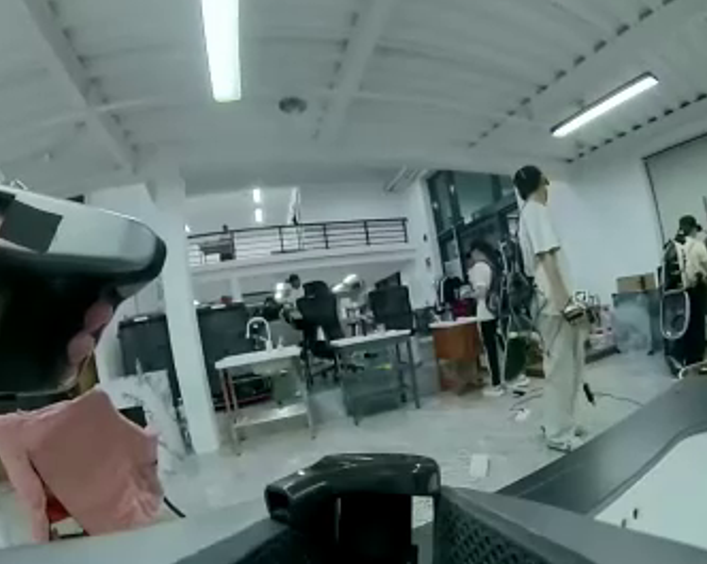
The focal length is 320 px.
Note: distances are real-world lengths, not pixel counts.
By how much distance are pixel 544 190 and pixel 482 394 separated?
1981mm

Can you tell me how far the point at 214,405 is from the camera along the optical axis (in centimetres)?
297.4

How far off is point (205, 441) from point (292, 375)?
1025mm

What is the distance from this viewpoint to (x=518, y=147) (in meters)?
3.81

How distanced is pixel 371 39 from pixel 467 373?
9.762 feet

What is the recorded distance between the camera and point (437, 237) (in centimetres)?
521.6

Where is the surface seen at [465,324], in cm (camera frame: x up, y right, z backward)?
(-41.2, 112.0, -307.9)

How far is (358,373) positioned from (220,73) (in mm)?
2752

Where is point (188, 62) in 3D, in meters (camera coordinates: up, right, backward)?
(1.589, -1.189, -2.038)

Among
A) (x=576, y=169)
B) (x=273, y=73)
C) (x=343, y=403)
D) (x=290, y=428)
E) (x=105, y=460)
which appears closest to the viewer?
(x=105, y=460)

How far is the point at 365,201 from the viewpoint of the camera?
5437mm

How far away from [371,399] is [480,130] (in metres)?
3.25

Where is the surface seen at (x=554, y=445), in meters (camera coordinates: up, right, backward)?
(-0.937, 1.175, -1.504)

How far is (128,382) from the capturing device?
220.2 centimetres

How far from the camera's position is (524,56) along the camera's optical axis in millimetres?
2254

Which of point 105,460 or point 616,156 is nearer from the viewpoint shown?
point 105,460

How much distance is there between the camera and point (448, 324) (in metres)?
3.15

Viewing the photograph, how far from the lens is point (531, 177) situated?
1.69 metres

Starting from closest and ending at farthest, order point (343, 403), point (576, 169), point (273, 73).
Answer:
point (273, 73), point (343, 403), point (576, 169)

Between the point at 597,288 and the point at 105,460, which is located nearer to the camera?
the point at 105,460

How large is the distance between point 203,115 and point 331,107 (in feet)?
3.67

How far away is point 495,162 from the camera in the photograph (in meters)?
3.92

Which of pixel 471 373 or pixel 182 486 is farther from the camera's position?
pixel 471 373
